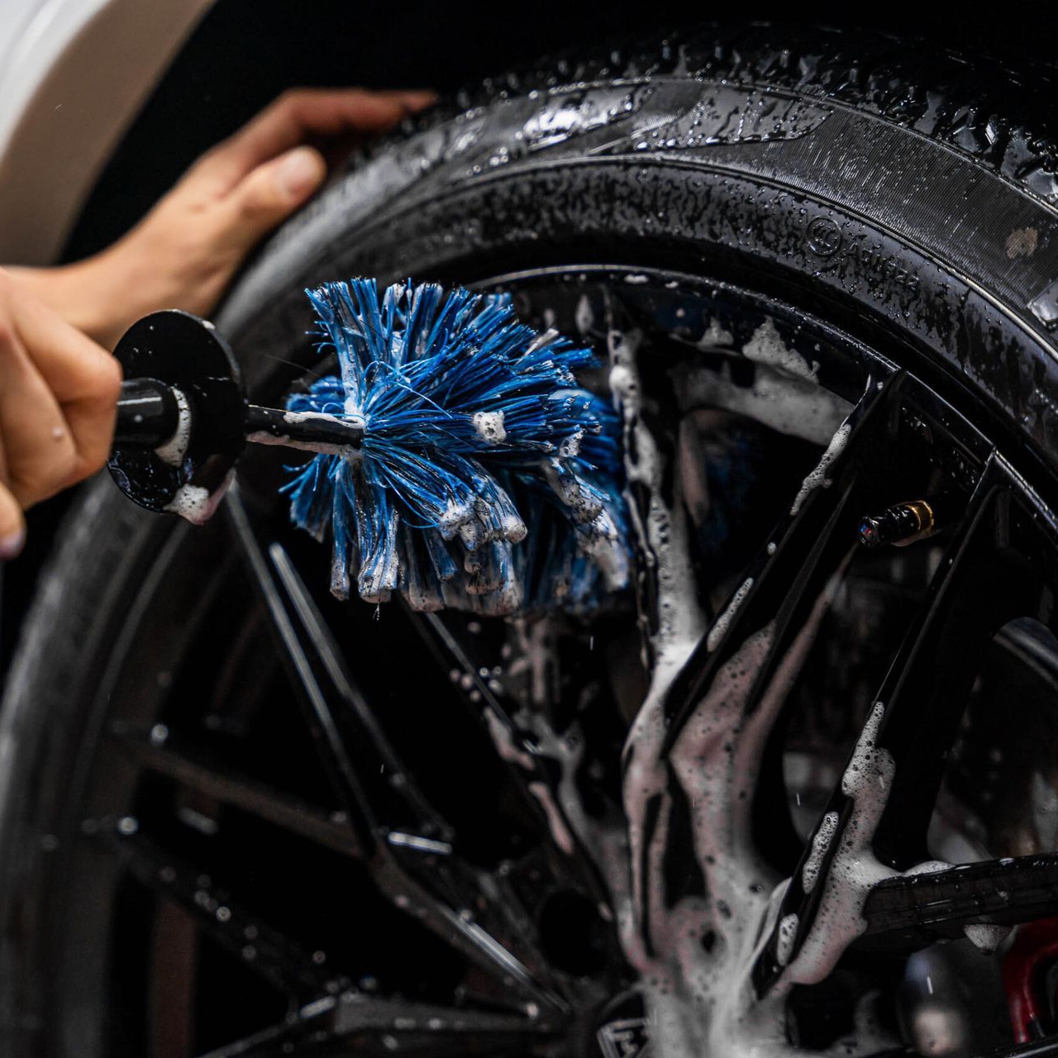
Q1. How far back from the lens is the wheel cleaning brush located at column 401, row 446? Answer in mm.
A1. Roughly 876 mm from the viewpoint.

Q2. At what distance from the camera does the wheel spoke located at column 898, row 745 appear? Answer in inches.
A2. Close to 32.5 in.

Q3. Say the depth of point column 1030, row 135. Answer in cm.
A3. Roughly 79.5 cm.

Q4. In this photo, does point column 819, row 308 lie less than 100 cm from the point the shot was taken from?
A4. Yes.

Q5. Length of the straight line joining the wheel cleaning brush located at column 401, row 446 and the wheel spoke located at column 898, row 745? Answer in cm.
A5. approx 23.0 cm

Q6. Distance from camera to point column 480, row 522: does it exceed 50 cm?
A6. Yes.

